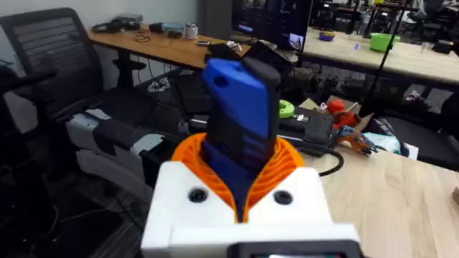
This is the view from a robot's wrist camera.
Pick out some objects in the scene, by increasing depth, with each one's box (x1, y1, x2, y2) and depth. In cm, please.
1. green tape roll: [279, 100, 295, 118], 82.7 cm
2. cardboard box: [299, 95, 374, 132], 118.6 cm
3. black office chair: [0, 8, 155, 167], 139.9 cm
4. black monitor: [232, 0, 312, 50], 142.6 cm
5. black office chair: [382, 93, 459, 171], 181.8 cm
6. green plastic basket: [370, 33, 400, 52], 223.9 cm
7. blue bowl: [319, 32, 335, 41], 236.9 cm
8. black office chair: [408, 5, 455, 42], 506.6 cm

